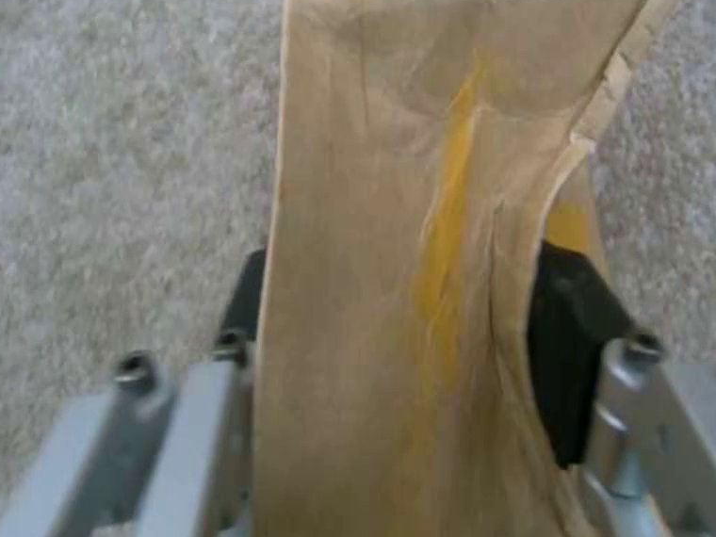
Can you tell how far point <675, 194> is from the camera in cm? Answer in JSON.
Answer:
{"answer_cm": 15}
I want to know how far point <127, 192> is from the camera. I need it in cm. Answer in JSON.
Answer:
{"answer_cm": 17}
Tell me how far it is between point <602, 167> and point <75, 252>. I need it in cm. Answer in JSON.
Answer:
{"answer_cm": 19}
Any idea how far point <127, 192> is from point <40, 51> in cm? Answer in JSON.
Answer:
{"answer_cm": 7}
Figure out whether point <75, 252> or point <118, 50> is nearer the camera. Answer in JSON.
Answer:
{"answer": "point <75, 252>"}
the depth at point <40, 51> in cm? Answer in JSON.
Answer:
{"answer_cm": 20}
